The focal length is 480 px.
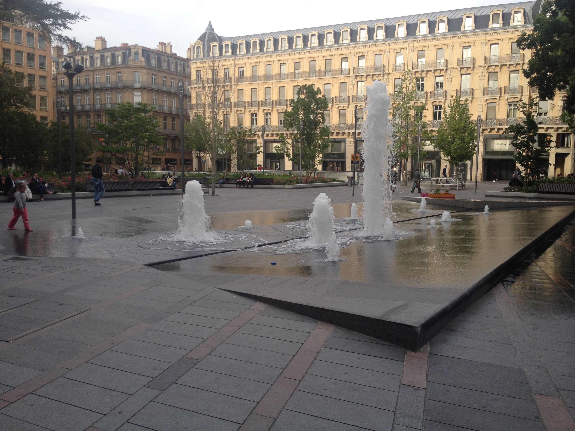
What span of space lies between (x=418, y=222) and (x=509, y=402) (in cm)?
1053

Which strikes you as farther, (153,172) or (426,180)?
(426,180)

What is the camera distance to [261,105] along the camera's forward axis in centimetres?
6028

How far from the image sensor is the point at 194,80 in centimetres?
6234

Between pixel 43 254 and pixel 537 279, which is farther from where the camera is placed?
pixel 43 254

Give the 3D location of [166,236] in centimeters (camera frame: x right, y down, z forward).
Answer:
(-263, 46, 1037)

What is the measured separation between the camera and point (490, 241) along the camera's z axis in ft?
30.3

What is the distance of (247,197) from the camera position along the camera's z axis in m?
23.9

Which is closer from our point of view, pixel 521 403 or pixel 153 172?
pixel 521 403

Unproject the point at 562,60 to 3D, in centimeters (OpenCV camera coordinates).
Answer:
(1086, -612, 1888)

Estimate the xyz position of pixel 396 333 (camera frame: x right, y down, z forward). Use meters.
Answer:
(0.98, 1.05, 4.27)

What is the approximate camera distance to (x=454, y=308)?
4938 millimetres

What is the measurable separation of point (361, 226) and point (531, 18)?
1814 inches

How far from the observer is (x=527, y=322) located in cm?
493

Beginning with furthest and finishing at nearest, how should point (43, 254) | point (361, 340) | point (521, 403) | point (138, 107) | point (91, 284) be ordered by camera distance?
point (138, 107)
point (43, 254)
point (91, 284)
point (361, 340)
point (521, 403)

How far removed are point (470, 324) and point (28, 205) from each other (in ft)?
58.7

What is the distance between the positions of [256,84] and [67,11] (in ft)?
151

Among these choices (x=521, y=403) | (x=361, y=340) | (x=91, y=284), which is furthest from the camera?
(x=91, y=284)

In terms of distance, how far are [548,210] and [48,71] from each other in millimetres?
60520

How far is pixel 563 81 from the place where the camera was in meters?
20.0

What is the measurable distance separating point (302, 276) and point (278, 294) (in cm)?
117

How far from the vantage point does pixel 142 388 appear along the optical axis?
11.8 feet

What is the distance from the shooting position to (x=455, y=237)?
10289mm
